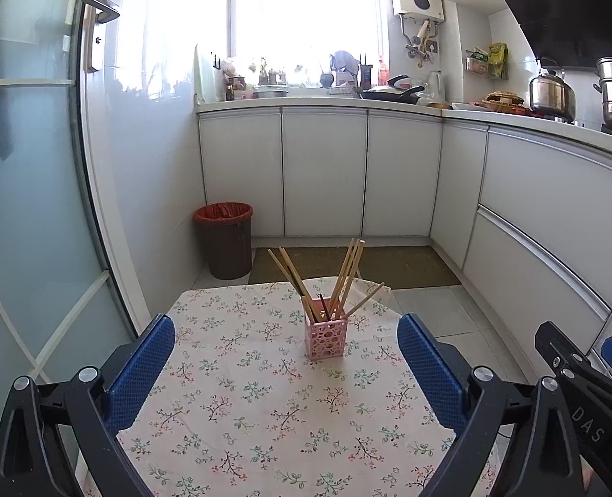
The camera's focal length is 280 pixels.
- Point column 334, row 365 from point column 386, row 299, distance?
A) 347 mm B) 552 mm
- A) 347 mm
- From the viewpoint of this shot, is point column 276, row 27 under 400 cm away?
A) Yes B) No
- A) Yes
